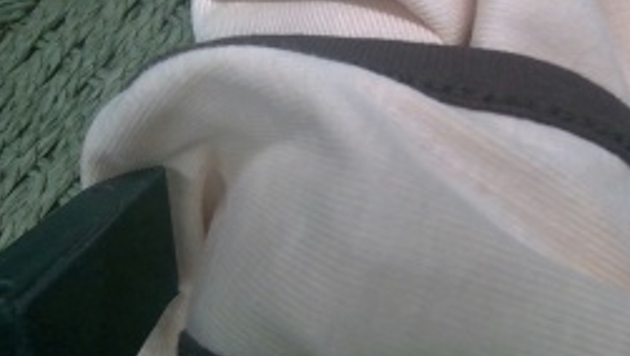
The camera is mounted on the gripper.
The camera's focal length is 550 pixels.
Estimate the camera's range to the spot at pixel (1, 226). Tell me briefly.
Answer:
Roughly 128 mm from the viewpoint.
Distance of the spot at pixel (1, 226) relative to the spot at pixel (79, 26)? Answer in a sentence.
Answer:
It comes to 50 mm.
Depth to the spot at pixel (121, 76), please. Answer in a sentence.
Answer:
The camera is 134 mm from the spot at pixel (121, 76).
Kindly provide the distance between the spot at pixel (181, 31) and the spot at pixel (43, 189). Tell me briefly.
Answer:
Just about 47 mm.
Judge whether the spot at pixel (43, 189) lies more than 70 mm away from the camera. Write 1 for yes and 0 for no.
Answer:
1
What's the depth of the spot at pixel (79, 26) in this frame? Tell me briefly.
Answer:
138 mm from the camera.
